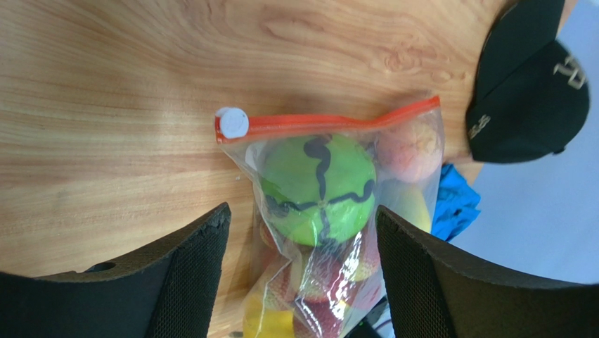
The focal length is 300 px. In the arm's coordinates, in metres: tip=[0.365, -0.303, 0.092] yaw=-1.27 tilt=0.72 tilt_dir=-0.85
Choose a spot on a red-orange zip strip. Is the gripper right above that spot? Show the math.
Red-orange zip strip: at (277, 126)
Where the gripper would land: (260, 173)
Offset right in the picture ≈ 0.016 m
Offset up in the picture ≈ 0.024 m
Picture right, in the arm's axes = (cos(yaw), sin(yaw)) = (cos(-1.27), sin(-1.27)) = (0.296, -0.955)
Picture up, in the arm's axes = (-sin(yaw), cos(yaw)) = (0.955, 0.296)
Move = offset right · picture right + offset up · picture up = 0.016 · (0.296, -0.955) + 0.024 · (0.955, 0.296) = (0.028, -0.008) m
New position = tip + move = (0.365, -0.303) + (0.028, -0.008) = (0.393, -0.311) m
Distance to move = √(0.028² + (-0.008)²) = 0.029 m
Lined up (within 0.02 m)? 0.029 ≥ 0.02, so no
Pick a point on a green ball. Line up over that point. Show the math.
Green ball: at (319, 172)
Where the gripper would land: (260, 173)
Offset right in the picture ≈ 0.031 m
Offset up in the picture ≈ -0.002 m
Picture right, in the arm's axes = (cos(yaw), sin(yaw)) = (cos(-1.27), sin(-1.27)) = (0.296, -0.955)
Picture up, in the arm's axes = (-sin(yaw), cos(yaw)) = (0.955, 0.296)
Move = offset right · picture right + offset up · picture up = 0.031 · (0.296, -0.955) + (-0.002) · (0.955, 0.296) = (0.007, -0.030) m
New position = tip + move = (0.365, -0.303) + (0.007, -0.030) = (0.372, -0.333) m
Distance to move = √(0.007² + (-0.030)²) = 0.031 m
Lined up before moving (within 0.02 m)? 0.031 ≥ 0.02, so no
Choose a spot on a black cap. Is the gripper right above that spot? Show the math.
Black cap: at (526, 113)
Where the gripper would land: (260, 173)
Offset right in the picture ≈ 0.372 m
Offset up in the picture ≈ -0.050 m (as if seen from straight overhead; perspective puts the point's pixel above the landing spot)
Picture right, in the arm's axes = (cos(yaw), sin(yaw)) = (cos(-1.27), sin(-1.27)) = (0.296, -0.955)
Picture up, in the arm's axes = (-sin(yaw), cos(yaw)) = (0.955, 0.296)
Move = offset right · picture right + offset up · picture up = 0.372 · (0.296, -0.955) + (-0.050) · (0.955, 0.296) = (0.062, -0.370) m
New position = tip + move = (0.365, -0.303) + (0.062, -0.370) = (0.427, -0.673) m
Distance to move = √(0.062² + (-0.370)²) = 0.375 m
Lined up (within 0.02 m)? 0.375 ≥ 0.02, so no
